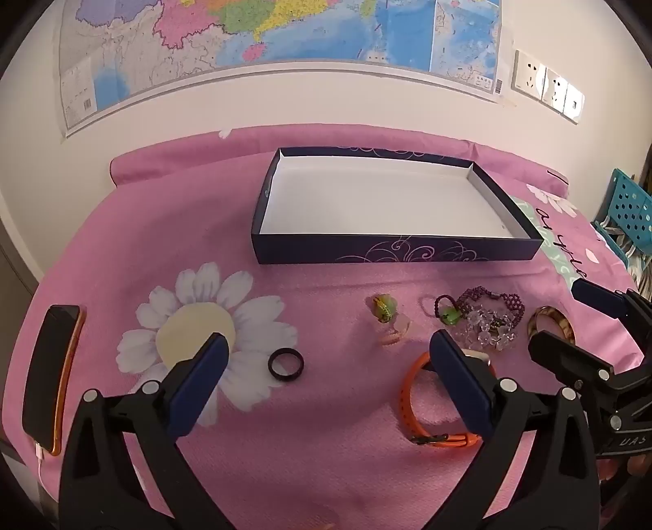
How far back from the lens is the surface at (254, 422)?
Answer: 11.6 cm
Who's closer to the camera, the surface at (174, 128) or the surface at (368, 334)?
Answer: The surface at (368, 334)
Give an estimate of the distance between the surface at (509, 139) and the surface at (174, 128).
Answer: 64.2 cm
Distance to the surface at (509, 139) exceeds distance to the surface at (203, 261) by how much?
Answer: 15.9 cm
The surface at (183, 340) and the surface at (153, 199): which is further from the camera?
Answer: The surface at (153, 199)
